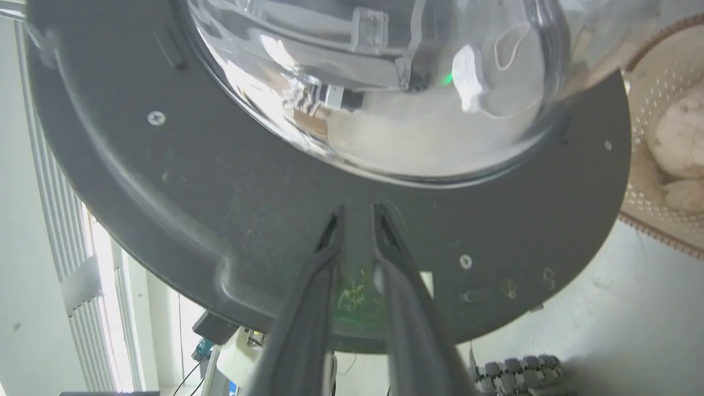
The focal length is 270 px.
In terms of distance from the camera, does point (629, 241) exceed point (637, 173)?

Yes.

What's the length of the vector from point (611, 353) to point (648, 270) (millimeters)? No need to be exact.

150

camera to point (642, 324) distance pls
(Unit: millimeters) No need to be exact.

388

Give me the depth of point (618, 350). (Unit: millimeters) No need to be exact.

410

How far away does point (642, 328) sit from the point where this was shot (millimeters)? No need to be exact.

387

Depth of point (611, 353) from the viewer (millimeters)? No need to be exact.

418

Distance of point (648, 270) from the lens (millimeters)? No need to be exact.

391

